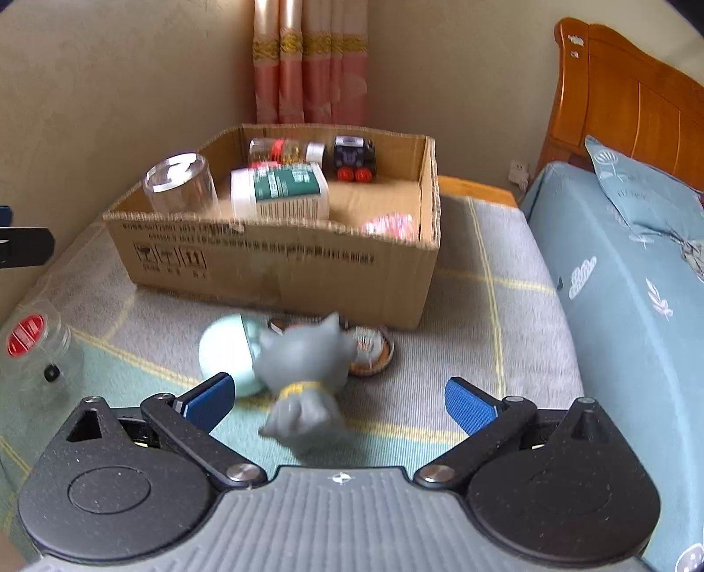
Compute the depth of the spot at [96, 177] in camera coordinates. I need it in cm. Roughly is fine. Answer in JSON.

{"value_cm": 34}

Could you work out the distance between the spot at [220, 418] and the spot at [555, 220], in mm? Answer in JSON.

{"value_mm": 1060}

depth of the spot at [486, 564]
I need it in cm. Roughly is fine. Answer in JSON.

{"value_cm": 3}

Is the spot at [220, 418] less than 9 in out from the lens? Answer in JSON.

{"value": true}

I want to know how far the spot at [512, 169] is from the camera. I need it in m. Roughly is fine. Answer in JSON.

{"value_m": 1.17}

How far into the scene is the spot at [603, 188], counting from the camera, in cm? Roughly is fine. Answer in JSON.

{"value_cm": 75}

